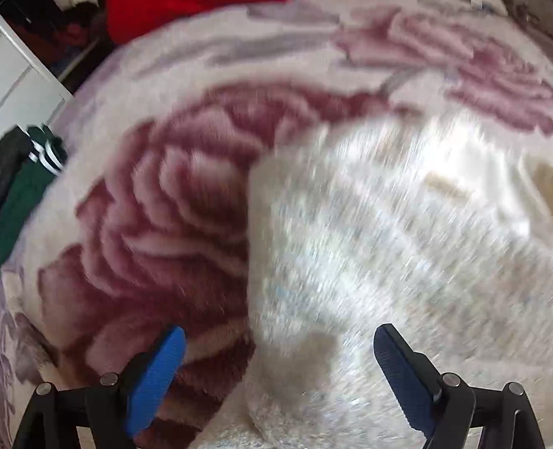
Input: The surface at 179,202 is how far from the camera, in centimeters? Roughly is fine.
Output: approximately 22 centimeters
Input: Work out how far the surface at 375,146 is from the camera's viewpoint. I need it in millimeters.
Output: approximately 155 millimeters
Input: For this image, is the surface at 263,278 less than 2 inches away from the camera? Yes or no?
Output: no
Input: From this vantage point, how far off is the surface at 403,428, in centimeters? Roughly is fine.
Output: approximately 10 centimeters
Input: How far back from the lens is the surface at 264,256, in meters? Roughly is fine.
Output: approximately 0.14 meters
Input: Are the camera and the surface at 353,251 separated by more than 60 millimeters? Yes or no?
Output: yes
